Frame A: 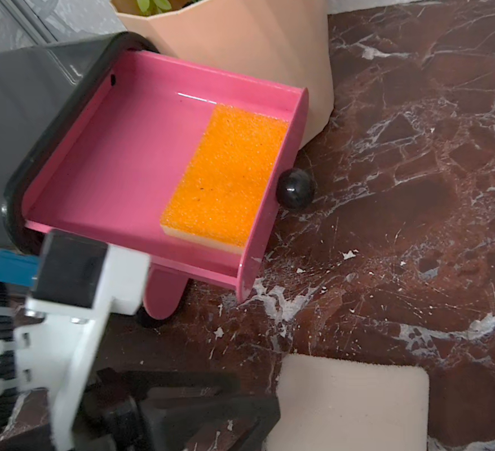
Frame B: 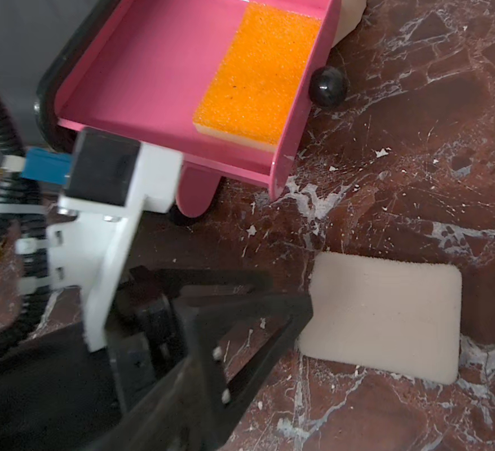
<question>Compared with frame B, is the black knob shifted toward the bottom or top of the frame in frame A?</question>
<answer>Bottom.</answer>
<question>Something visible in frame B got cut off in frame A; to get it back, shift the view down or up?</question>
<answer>Down.</answer>
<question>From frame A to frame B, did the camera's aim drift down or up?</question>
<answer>Down.</answer>
